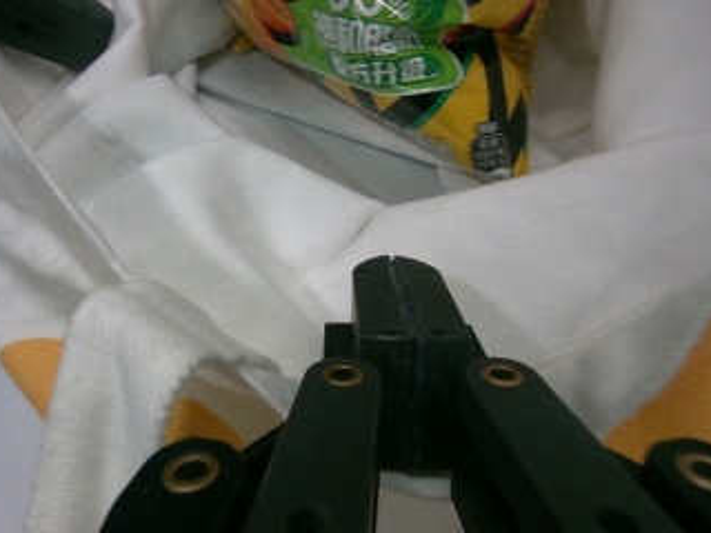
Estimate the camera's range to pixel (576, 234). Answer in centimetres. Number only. 10.0
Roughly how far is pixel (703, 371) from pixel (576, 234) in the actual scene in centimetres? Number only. 3.6
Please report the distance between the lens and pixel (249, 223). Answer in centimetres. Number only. 12.5
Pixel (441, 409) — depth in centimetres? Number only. 7.7
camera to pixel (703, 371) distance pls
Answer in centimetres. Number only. 9.4
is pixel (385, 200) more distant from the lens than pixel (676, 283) yes
